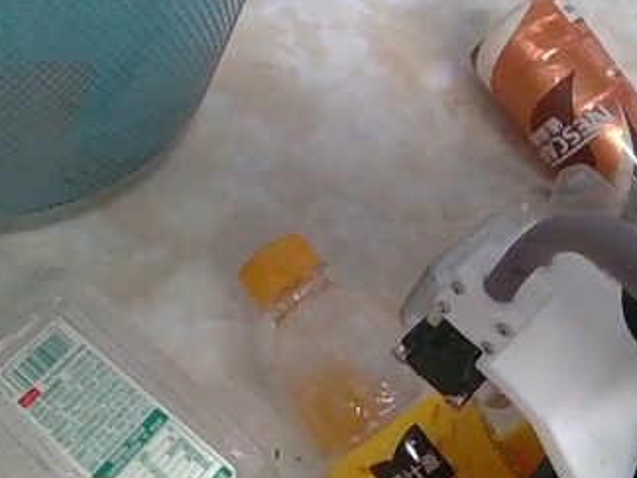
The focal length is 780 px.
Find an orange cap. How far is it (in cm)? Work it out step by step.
Pixel: (278, 264)
Edges: (246, 291), (307, 245)
Span in pixels = √((307 − 246)² + (291 − 245)²) = 76 px
True span ≈ 3.2 cm
Depth = focal length × true span / span in pixels = 780 × 3.2 / 76 = 32.8 cm
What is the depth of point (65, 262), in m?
0.31
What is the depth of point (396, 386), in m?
0.33
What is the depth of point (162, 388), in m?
0.24
